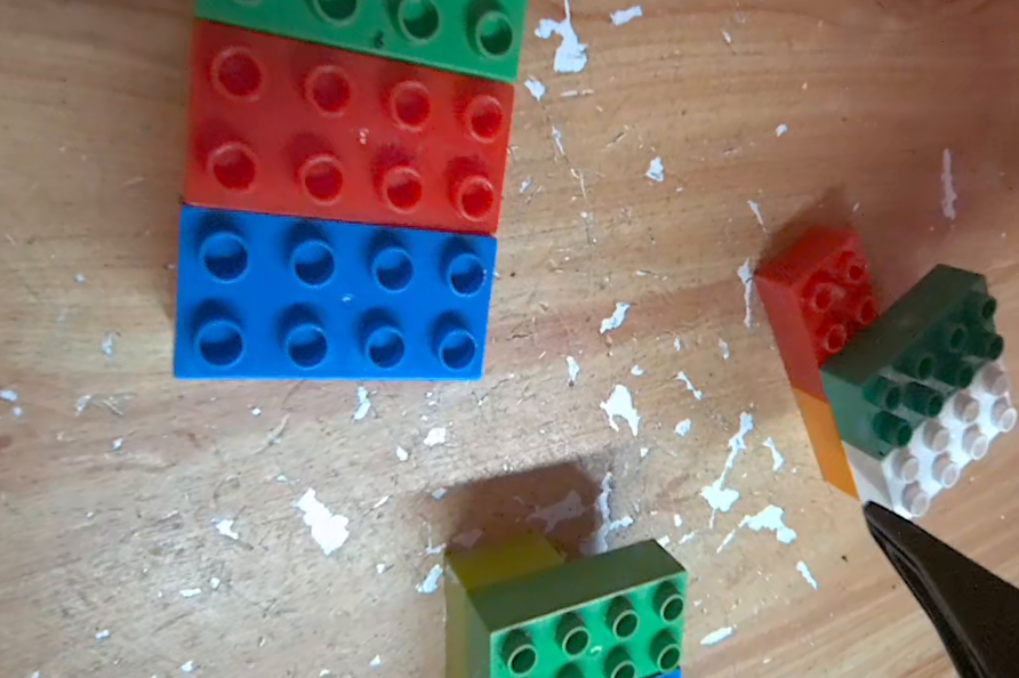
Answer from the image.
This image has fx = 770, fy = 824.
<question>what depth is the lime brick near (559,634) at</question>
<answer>Roughly 21.0 cm.</answer>
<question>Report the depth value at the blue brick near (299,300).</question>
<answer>It's 15.7 cm away.</answer>
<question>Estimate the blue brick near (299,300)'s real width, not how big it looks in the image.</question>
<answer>About 3.1 cm, judging by the image.</answer>
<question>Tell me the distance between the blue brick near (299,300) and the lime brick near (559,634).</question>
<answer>The distance is about 11.2 cm.</answer>
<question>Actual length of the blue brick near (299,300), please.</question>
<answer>close to 6.3 cm</answer>
